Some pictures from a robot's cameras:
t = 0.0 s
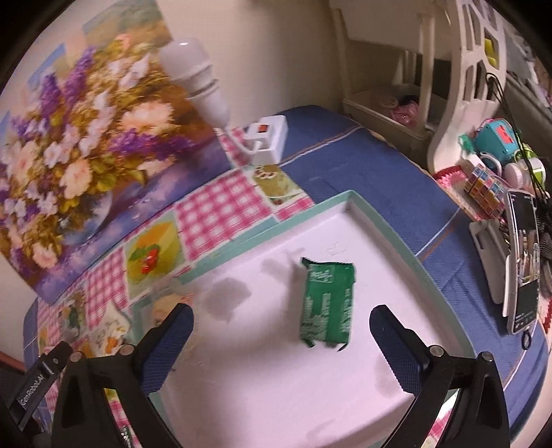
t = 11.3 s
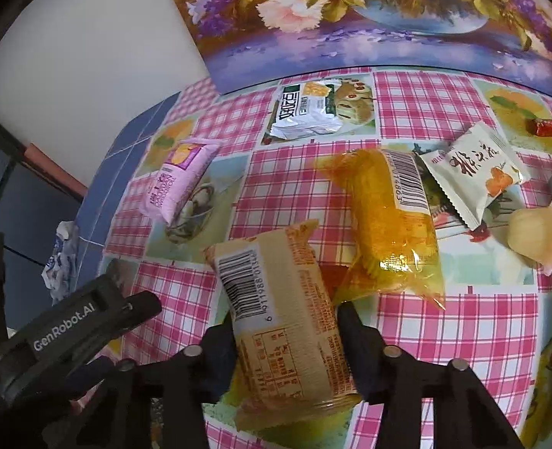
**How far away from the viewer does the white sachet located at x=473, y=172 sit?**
114 mm

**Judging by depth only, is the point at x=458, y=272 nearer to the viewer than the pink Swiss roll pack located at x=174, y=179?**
yes

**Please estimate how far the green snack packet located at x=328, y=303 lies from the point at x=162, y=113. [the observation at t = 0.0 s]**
327 mm

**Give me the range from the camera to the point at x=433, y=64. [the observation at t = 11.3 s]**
191 mm

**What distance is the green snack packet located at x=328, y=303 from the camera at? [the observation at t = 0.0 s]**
168 mm

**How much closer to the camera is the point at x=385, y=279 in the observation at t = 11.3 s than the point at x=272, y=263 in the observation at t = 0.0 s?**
123 mm

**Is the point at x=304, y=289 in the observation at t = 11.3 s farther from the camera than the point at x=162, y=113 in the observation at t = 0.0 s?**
no

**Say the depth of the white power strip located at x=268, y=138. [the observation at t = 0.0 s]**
281 mm

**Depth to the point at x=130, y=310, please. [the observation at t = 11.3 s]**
109 mm

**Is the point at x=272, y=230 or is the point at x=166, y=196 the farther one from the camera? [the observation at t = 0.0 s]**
the point at x=166, y=196

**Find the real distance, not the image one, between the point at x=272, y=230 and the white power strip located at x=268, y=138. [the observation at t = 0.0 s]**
151 mm

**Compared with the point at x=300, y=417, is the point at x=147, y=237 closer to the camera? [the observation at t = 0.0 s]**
no

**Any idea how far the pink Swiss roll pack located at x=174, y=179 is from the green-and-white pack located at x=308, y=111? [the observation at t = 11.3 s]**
145 mm

